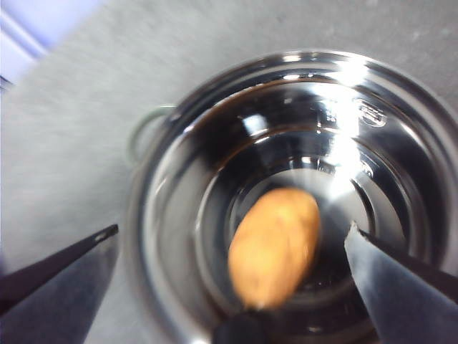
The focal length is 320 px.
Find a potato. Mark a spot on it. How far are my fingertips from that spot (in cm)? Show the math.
Where the fingertips would meet: pixel (234, 233), depth ≈ 13.4 cm
Potato: pixel (274, 244), depth ≈ 23.0 cm
Forward = object depth − fingertip depth = 23.0 − 13.4 = 9.6 cm
Right of the fingertips ≈ 2.8 cm
Down from the fingertips ≈ 2.6 cm
Total distance = √(forward² + right² + down²) = √(9.6² + 2.8² + 2.6²) = 10.3 cm
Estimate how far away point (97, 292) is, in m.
0.111
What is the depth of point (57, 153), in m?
0.472
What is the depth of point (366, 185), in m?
0.283
